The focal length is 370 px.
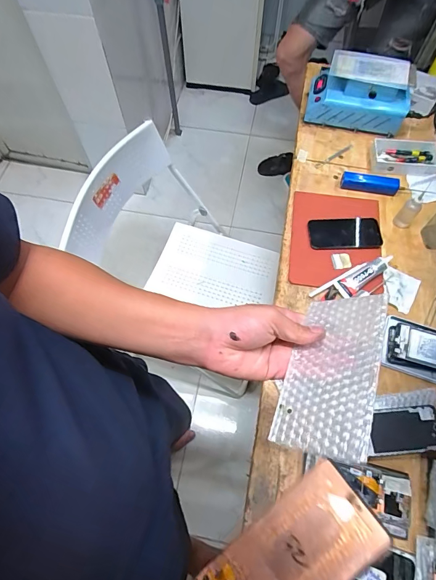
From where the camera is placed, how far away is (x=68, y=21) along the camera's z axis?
100.8 centimetres

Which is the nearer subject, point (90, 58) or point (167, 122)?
point (90, 58)

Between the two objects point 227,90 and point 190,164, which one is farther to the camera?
point 227,90

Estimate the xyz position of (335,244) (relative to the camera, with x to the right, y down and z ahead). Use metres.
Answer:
(0.259, -0.102, 0.807)

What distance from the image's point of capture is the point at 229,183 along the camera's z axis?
1.802 m

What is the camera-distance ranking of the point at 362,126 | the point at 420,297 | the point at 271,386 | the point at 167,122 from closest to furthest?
1. the point at 271,386
2. the point at 420,297
3. the point at 362,126
4. the point at 167,122

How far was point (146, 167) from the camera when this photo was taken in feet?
2.972

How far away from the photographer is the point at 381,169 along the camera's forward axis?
2.902 feet

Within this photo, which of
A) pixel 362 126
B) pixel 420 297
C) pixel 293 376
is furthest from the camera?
pixel 362 126

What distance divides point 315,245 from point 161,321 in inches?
21.17

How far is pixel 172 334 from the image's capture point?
14.59 inches

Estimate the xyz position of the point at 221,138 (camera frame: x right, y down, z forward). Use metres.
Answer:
(0.016, -0.775, 1.848)

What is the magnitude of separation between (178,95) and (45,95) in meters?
0.704

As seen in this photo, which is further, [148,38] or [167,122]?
[167,122]

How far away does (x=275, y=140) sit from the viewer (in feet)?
5.904

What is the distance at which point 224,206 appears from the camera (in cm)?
171.0

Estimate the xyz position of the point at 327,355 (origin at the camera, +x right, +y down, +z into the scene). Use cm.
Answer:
(11.0, 6.6, 36.8)

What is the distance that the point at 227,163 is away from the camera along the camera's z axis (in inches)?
72.24

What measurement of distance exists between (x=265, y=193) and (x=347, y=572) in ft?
5.331

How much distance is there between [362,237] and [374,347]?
0.521 meters

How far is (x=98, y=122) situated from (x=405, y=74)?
106.5 cm

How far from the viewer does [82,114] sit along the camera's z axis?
4.474ft

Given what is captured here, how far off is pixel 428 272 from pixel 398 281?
0.291 feet
